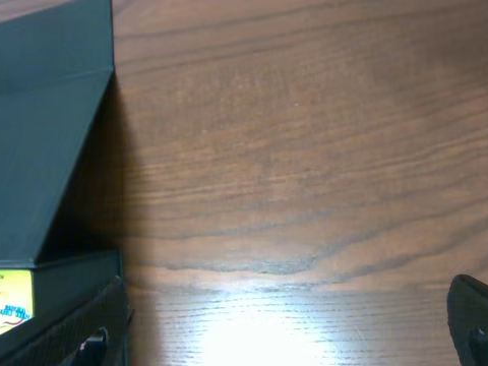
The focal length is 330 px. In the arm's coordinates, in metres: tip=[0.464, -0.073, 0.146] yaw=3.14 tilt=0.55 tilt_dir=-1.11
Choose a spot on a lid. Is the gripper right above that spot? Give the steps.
Lid: at (38, 59)
Going straight down, the gripper lands at: (339, 241)
Gap right in the image ≈ -0.304 m
Gap up in the image ≈ 0.172 m
Image right, in the arm's axes = (cos(yaw), sin(yaw)) = (cos(3.14), sin(3.14)) = (-1.000, 0.002)
Image up, in the arm's axes = (-sin(yaw), cos(yaw)) = (-0.002, -1.000)
Move = gap right × image right + gap up × image up = -0.304 × (-1.000, 0.002) + 0.172 × (-0.002, -1.000) = (0.304, -0.173) m
Target = tip + move = (0.464, -0.073) + (0.304, -0.173) = (0.768, -0.246) m
Length of the move = √(0.304² + (-0.173)²) = 0.350 m
Lined up (within 0.02 m)? 0.350 ≥ 0.02, so no
